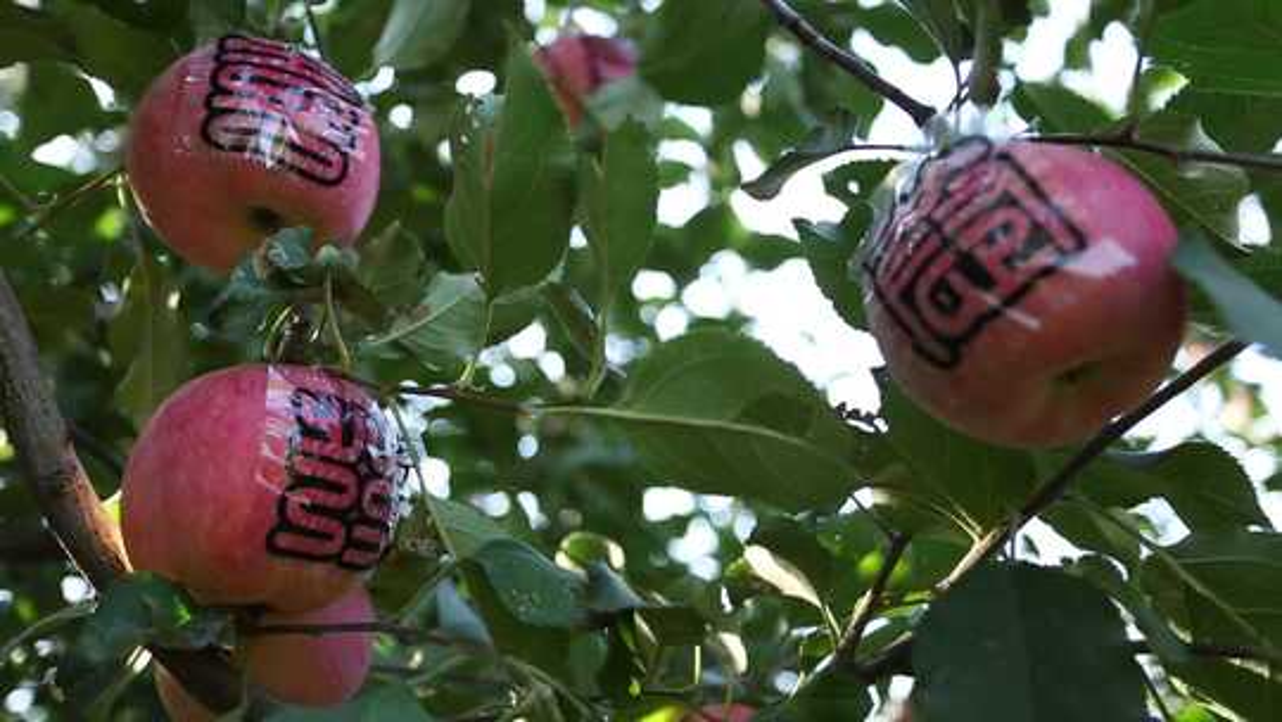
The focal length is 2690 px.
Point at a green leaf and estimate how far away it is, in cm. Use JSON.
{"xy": [734, 423], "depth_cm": 73.4}
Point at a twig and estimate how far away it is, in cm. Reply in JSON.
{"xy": [1043, 502], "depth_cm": 71.7}
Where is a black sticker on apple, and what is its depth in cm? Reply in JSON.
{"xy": [965, 248], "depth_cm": 65.0}
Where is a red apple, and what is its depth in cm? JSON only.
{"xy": [1024, 290], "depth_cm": 63.9}
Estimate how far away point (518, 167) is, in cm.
73.9
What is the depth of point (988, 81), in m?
0.708
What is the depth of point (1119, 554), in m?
0.740
